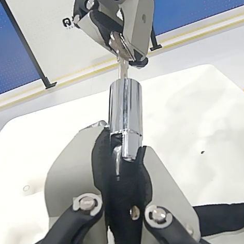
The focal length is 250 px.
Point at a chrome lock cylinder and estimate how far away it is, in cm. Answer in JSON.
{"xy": [125, 104], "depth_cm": 13.1}
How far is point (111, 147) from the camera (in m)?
0.120
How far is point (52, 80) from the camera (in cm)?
323.3
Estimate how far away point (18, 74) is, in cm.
312.3
